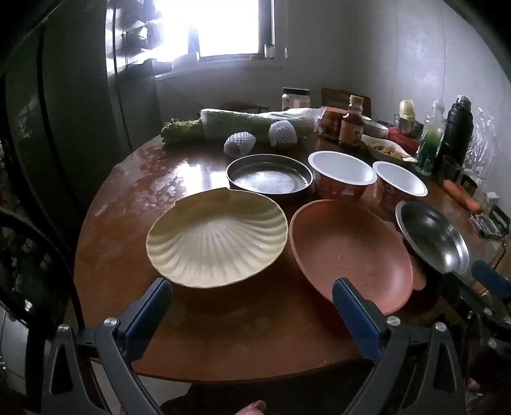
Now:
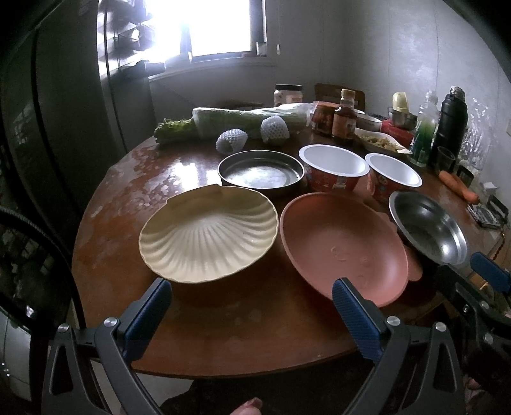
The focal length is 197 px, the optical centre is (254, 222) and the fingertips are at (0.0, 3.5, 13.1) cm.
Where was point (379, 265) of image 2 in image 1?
[384, 274]
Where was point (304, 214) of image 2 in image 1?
[313, 221]
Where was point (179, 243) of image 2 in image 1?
[186, 247]
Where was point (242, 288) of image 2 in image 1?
[249, 295]
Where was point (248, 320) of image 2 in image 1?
[254, 327]
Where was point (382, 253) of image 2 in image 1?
[388, 262]
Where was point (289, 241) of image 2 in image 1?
[299, 248]
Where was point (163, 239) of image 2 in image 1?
[169, 242]
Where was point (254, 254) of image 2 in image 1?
[264, 260]
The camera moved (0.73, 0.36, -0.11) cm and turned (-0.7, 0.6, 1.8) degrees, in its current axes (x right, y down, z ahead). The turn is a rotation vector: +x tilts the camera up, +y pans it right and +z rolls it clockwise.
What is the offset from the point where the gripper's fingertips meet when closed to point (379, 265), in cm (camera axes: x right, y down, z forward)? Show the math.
Match in image 1: (384, 274)
Lens distortion: too large to triangulate
Depth by eye ~ 17.9 cm
Right of the camera ~ 13.7 cm
Down from the camera ~ 4.6 cm
From the fingertips = (right, down, depth) - fingertips = (13.7, 4.6, 17.9) - (0.0, 3.5, 13.1) = (13.7, 1.1, 4.8) cm
Between the fingers? no
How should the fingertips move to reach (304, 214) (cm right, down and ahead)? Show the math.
Match in image 1: (313, 221)
Lens distortion: small
Without the rotation = (313, 221) rotated by (0.7, -0.6, -1.8) degrees = (311, 217)
Shift in x = 311 - 304 = 7 px, too small to triangulate
Depth by eye ~ 22.6 cm
Right of the camera ~ 5.9 cm
Down from the camera ~ -1.0 cm
From the fingertips = (right, down, depth) - fingertips = (5.9, -1.0, 22.6) - (0.0, 3.5, 13.1) = (5.9, -4.5, 9.5) cm
Between the fingers? no
